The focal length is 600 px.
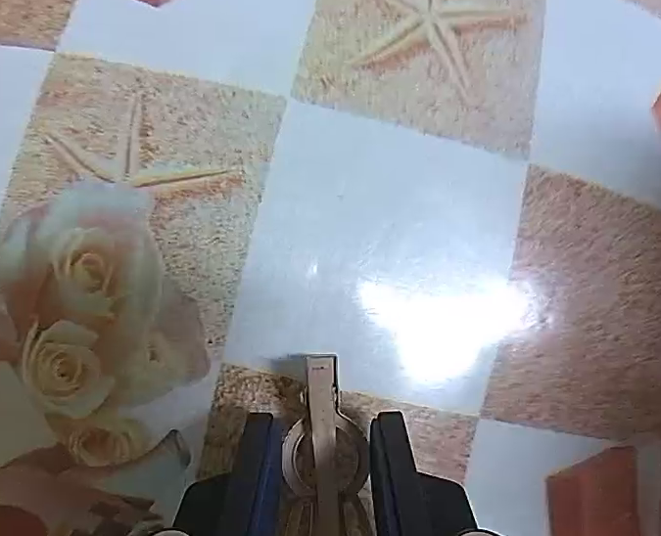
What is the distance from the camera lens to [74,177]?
5.42 inches

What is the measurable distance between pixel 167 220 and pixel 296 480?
6.8 cm

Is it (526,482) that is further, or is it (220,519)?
(526,482)

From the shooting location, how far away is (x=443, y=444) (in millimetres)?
141

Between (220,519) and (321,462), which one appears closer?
(220,519)

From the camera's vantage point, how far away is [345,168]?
5.73 inches

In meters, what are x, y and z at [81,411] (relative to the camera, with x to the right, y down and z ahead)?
(-0.059, 0.034, 0.132)

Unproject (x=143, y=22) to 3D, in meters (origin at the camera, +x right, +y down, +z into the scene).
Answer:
(-0.049, -0.065, 0.144)

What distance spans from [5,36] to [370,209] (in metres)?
0.110

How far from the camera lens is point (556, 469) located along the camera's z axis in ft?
0.470

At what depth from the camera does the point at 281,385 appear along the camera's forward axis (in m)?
0.138

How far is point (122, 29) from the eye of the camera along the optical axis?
14.3 centimetres

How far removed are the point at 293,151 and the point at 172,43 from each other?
0.142ft

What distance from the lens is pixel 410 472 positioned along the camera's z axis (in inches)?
3.87

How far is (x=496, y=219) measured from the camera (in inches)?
5.84

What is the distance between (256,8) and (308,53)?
19mm

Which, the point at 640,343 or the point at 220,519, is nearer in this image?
the point at 220,519

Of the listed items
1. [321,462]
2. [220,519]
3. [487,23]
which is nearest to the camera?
[220,519]

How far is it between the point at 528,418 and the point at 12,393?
0.128 m

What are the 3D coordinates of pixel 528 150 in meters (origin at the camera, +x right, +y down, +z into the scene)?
(0.052, -0.031, 0.152)

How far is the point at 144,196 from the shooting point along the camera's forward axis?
0.139m

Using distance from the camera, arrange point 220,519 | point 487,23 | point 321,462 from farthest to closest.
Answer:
1. point 487,23
2. point 321,462
3. point 220,519
